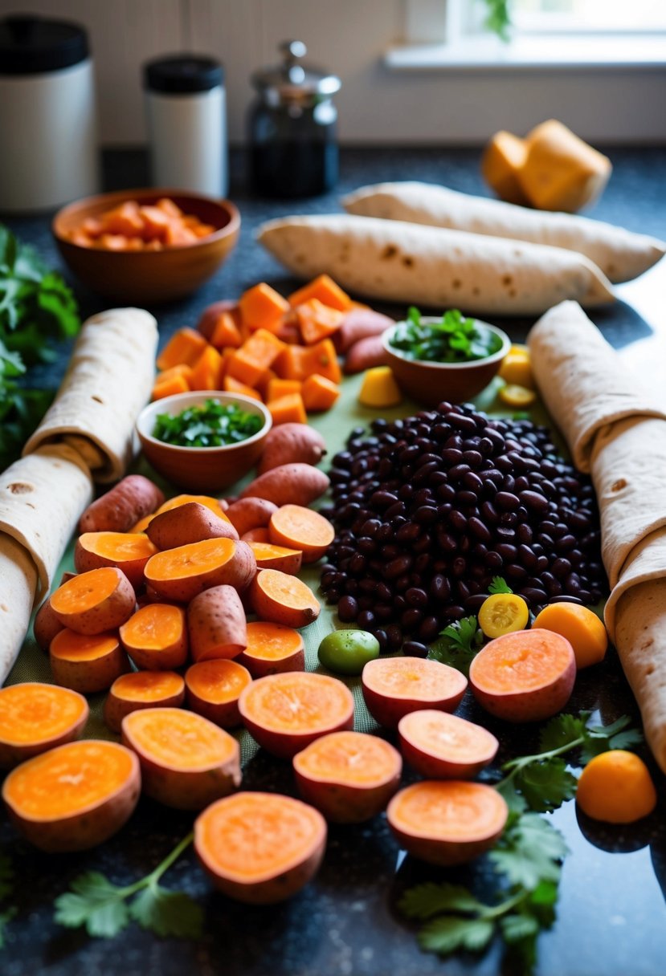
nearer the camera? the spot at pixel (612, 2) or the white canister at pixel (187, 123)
The white canister at pixel (187, 123).
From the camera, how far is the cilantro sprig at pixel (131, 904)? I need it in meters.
0.721 m.
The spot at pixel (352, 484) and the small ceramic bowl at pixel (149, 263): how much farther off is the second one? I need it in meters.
0.158 m.
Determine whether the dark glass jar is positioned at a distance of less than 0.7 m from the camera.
No.
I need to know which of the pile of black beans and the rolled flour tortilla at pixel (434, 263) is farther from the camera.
The rolled flour tortilla.
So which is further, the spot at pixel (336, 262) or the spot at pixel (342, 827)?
The spot at pixel (336, 262).
